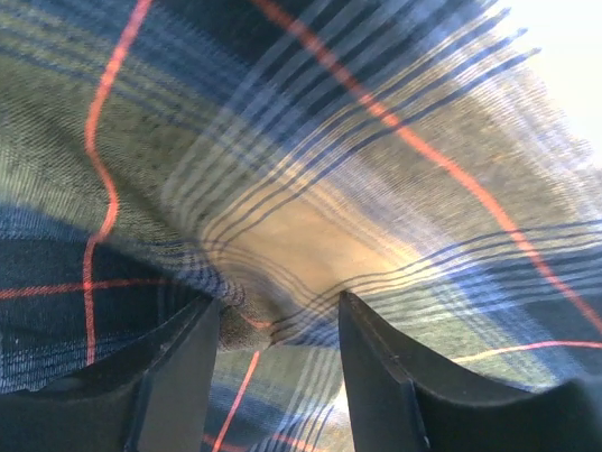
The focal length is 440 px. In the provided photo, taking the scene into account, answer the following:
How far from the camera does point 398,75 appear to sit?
0.114 m

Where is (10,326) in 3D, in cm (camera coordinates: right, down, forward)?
(-8.2, 2.8, 11.9)

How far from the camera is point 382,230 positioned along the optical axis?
0.456 feet

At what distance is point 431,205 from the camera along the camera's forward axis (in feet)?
0.448

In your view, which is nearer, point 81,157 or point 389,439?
point 389,439

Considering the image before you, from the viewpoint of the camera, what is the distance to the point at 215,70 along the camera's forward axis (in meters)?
0.108

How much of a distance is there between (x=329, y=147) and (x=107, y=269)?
0.244 ft

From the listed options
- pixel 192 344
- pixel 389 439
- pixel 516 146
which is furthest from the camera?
pixel 516 146

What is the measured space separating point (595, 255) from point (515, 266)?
0.024 meters

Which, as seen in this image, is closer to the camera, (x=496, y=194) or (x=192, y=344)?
(x=192, y=344)

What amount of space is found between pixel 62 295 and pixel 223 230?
51 mm

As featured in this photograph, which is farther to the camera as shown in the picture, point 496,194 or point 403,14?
point 496,194

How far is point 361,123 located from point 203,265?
62 millimetres

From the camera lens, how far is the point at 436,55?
11.2 centimetres

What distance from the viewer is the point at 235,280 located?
138mm

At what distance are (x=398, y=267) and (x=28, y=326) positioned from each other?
11.4 cm

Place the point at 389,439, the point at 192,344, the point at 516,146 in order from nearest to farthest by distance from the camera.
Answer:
the point at 389,439, the point at 192,344, the point at 516,146

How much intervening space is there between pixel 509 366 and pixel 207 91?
0.493ft

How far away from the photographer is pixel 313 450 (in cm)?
18.5

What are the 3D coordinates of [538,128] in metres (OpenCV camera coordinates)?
(0.063, -0.026, 0.120)

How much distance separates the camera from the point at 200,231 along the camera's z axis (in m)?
0.127

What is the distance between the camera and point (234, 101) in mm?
111

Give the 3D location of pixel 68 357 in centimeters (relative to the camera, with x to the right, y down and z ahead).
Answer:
(-7.0, 4.0, 12.7)
